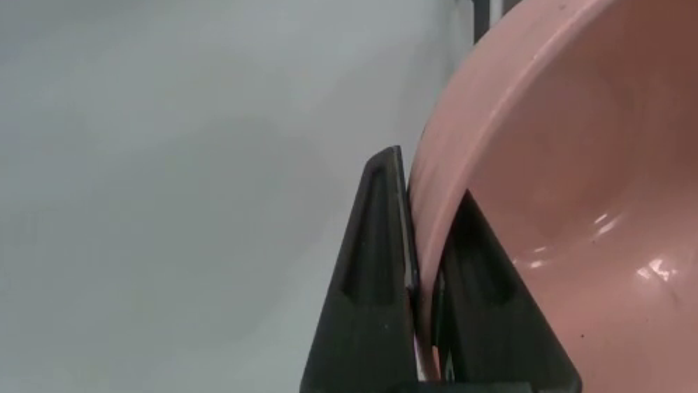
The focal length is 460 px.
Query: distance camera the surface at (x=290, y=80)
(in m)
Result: about 0.227 m
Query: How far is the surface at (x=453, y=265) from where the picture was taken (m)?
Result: about 0.082 m
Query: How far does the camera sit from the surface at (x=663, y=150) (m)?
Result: about 0.142 m
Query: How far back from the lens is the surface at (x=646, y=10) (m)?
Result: about 0.112 m
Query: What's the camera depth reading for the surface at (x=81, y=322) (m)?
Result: about 0.244 m
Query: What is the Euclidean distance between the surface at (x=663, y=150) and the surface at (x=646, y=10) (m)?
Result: about 0.051 m
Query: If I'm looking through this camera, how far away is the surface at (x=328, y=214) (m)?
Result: about 0.300 m
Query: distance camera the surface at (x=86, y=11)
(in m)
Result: about 0.167 m
